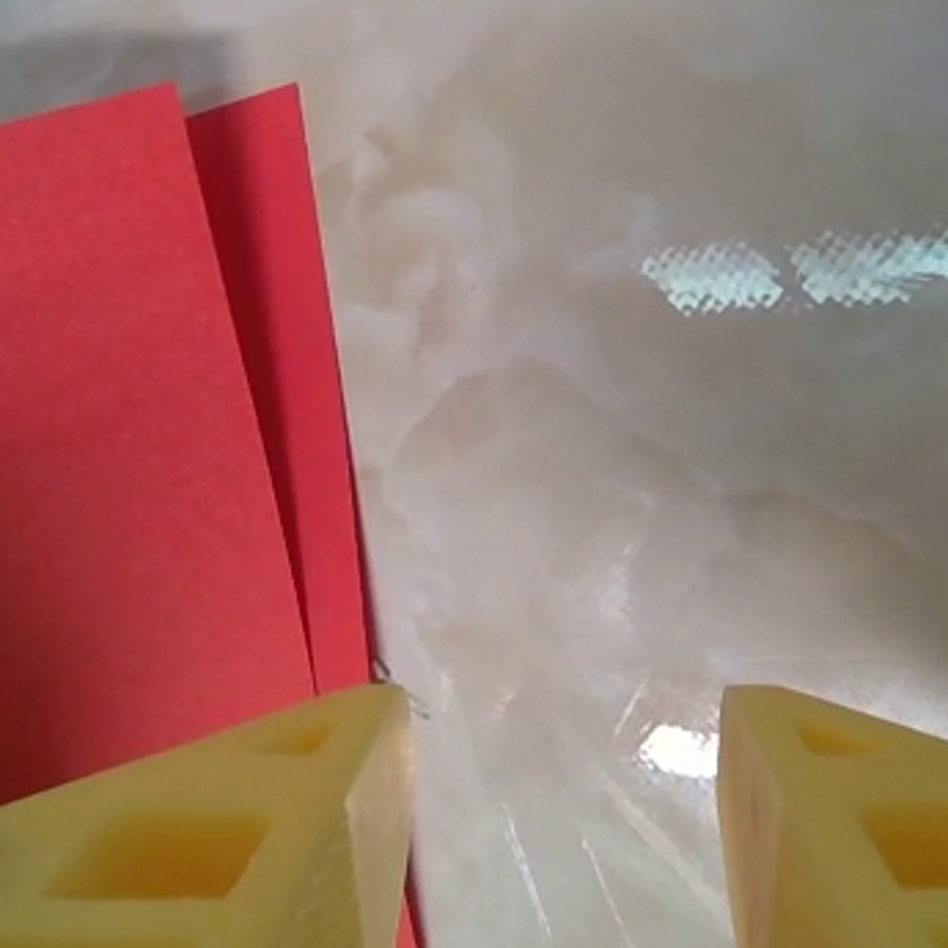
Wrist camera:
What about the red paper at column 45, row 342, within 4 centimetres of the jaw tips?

No.

